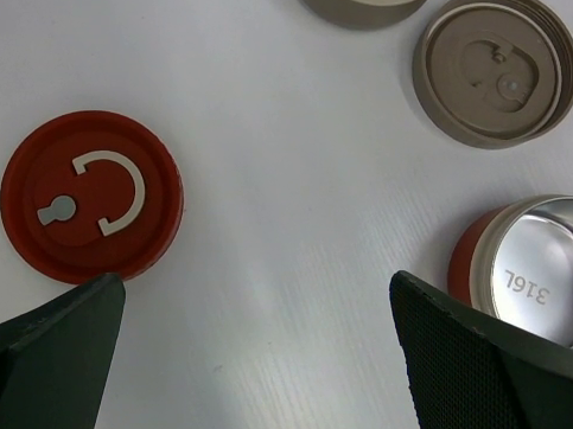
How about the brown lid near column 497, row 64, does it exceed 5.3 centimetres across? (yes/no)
yes
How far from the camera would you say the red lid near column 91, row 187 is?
The depth is 29.7 centimetres.
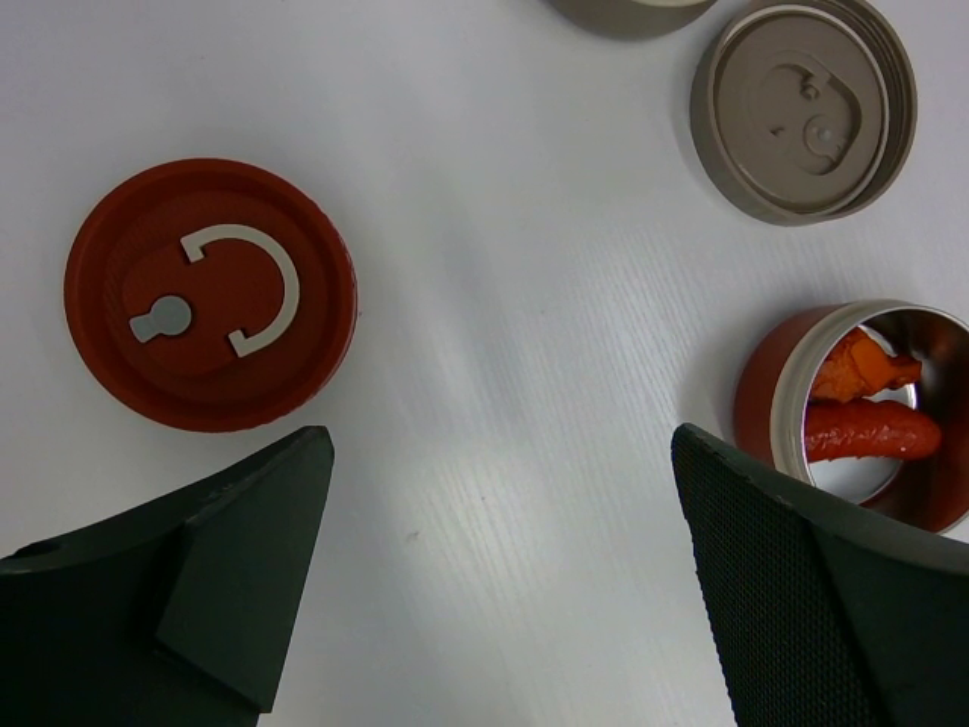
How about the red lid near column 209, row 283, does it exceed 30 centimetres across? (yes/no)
no
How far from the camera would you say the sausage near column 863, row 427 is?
The depth is 27.9 centimetres.
